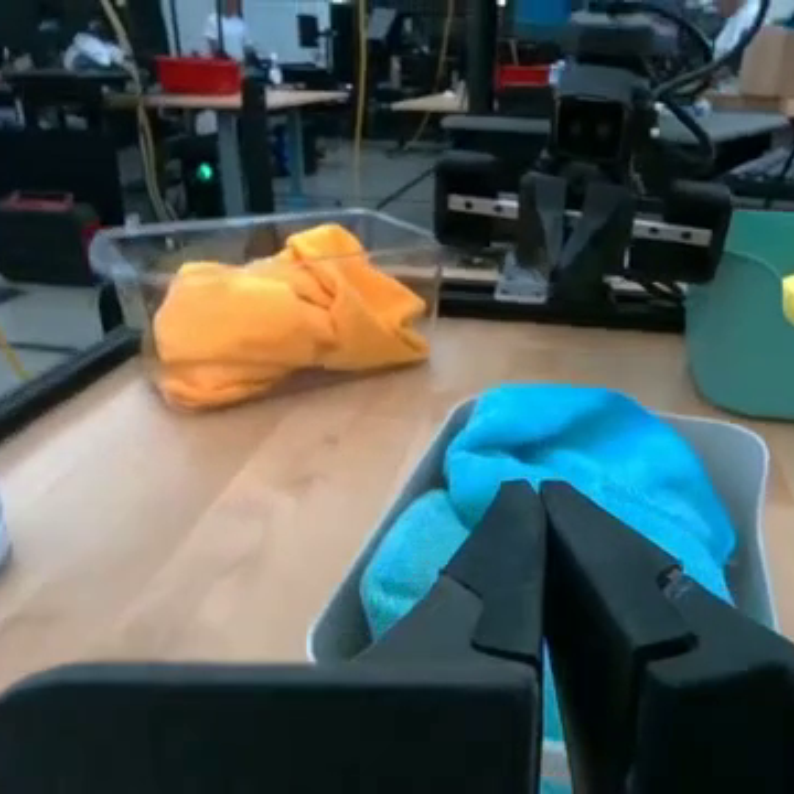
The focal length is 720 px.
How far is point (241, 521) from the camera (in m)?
0.38
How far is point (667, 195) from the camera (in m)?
0.44
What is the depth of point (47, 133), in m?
3.68
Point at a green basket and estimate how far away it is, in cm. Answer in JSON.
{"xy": [777, 371], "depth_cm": 48.2}
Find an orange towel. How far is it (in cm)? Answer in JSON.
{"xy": [292, 312], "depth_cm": 50.8}
